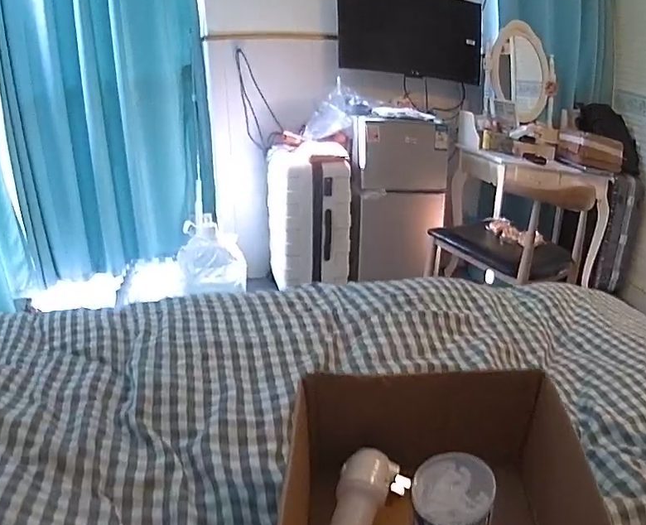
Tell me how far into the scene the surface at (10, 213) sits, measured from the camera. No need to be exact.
About 196 cm from the camera.
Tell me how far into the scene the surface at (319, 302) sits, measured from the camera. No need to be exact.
About 73 cm from the camera.
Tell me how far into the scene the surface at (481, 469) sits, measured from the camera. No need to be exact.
About 33 cm from the camera.
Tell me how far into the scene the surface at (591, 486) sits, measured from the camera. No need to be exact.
About 29 cm from the camera.
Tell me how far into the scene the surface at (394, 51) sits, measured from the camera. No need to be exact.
About 224 cm from the camera.
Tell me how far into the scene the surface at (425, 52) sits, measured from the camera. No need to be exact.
About 227 cm from the camera.
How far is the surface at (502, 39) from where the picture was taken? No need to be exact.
About 233 cm.
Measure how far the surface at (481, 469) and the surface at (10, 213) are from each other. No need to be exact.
It comes to 224 cm.
